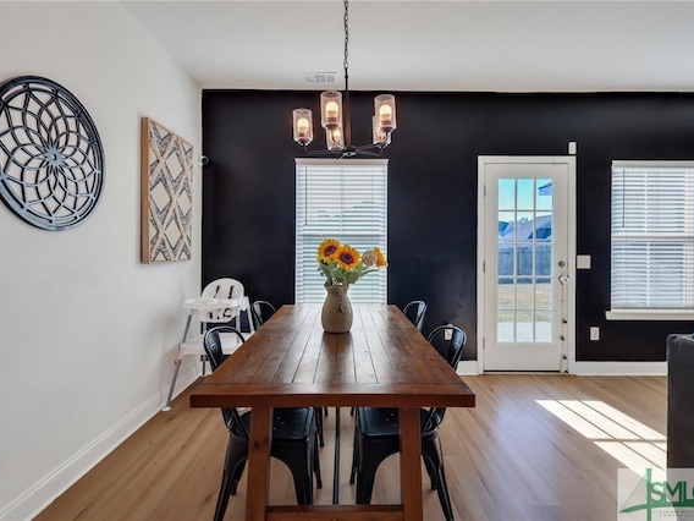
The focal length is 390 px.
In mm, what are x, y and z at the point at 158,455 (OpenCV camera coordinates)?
(-1139, 1178, 2380)

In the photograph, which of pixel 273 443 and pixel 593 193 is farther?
pixel 593 193

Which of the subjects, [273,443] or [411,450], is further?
[273,443]

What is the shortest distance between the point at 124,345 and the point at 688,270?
5.03m

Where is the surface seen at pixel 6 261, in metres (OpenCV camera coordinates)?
(-1.47, 0.00, 1.71)

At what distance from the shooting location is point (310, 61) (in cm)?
324

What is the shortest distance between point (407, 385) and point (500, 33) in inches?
107

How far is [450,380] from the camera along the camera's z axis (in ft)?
4.25

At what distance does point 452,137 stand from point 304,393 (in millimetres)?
3332

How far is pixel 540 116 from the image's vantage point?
388 centimetres

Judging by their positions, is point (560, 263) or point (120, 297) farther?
point (560, 263)

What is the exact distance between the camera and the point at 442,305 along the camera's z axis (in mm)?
3882

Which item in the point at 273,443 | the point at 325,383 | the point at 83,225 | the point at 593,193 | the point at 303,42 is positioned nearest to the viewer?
the point at 325,383

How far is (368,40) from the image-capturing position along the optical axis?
9.54ft

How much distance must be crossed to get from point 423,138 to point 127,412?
11.0ft

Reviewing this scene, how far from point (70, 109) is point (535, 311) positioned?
13.1 ft

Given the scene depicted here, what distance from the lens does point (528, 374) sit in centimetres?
383

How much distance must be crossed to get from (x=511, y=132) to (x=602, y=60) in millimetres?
908

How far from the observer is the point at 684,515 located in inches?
66.7

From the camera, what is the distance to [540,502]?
1923 millimetres

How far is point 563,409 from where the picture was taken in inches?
120

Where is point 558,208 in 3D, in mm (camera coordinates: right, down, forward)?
(2102, -513, 3852)

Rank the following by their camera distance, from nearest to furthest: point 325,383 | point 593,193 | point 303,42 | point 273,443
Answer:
point 325,383
point 273,443
point 303,42
point 593,193
